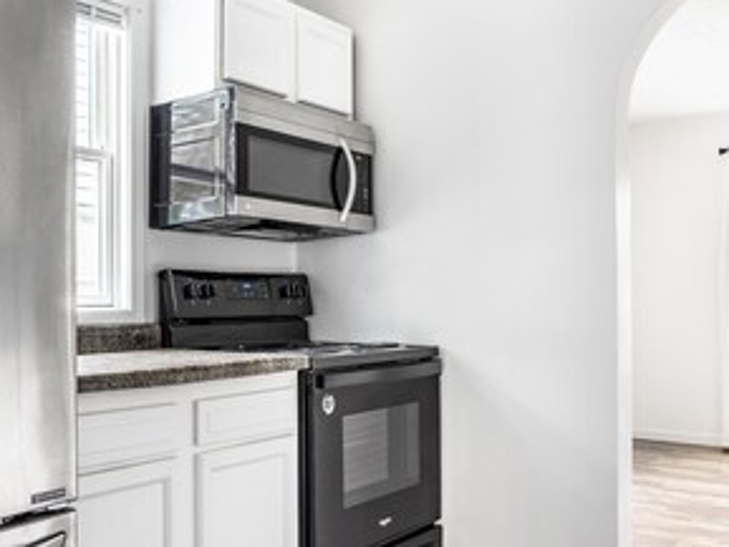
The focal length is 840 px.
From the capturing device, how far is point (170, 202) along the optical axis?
2.87 metres

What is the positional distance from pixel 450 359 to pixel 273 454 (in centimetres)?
100

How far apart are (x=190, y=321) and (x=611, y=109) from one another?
5.10ft

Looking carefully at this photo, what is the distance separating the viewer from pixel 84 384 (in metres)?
1.76

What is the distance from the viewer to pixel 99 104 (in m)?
2.83

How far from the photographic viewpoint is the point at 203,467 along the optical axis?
7.02 feet

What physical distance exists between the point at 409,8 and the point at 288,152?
811 mm

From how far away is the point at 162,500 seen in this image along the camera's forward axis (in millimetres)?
2009

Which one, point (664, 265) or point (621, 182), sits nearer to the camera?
point (621, 182)

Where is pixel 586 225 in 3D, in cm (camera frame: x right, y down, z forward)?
(70, -15, 296)

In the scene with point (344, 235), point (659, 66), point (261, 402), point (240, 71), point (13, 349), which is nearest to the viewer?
point (13, 349)

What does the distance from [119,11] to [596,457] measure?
2.20 meters

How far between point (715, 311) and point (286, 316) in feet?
15.1

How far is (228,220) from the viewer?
285 centimetres

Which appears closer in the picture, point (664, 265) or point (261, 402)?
point (261, 402)

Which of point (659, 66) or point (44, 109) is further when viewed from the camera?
point (659, 66)

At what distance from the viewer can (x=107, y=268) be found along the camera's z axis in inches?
111

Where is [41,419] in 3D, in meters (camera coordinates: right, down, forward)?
(-0.56, 0.25, 1.37)

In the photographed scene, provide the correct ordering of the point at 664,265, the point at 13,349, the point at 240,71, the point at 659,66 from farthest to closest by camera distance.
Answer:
the point at 664,265 > the point at 659,66 > the point at 240,71 > the point at 13,349

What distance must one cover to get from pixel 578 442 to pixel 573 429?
0.04 m

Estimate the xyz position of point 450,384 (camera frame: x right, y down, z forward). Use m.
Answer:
(0.30, 0.42, 3.19)

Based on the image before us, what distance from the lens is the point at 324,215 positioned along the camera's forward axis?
3.10m

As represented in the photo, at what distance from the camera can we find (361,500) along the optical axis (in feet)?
8.84
